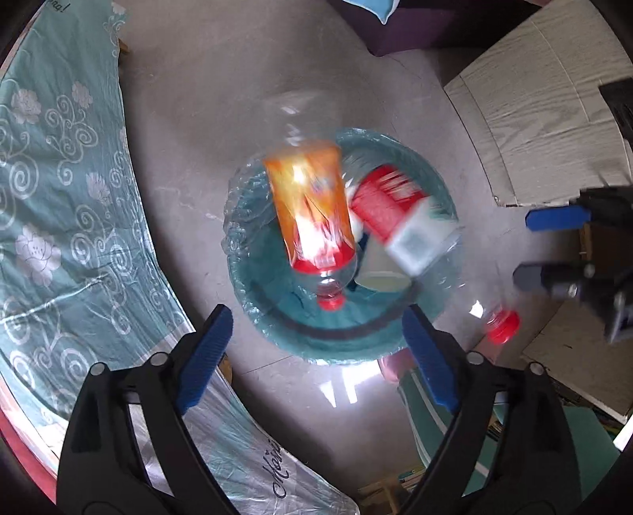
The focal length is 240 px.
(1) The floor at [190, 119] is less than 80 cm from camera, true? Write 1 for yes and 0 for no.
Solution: 1
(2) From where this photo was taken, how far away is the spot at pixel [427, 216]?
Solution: Somewhere near 17.7 cm.
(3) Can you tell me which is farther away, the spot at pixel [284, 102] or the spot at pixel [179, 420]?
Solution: Looks like the spot at pixel [284, 102].
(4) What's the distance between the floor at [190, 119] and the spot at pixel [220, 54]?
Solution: Close to 19.8 cm.
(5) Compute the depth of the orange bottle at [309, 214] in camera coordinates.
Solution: The camera is 17.8 cm from the orange bottle at [309, 214].
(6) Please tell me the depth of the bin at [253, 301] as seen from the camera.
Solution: That's 23.0 cm.
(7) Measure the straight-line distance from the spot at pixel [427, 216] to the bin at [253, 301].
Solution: Around 17.5 cm, point to point.
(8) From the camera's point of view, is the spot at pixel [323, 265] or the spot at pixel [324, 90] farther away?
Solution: Probably the spot at pixel [324, 90].
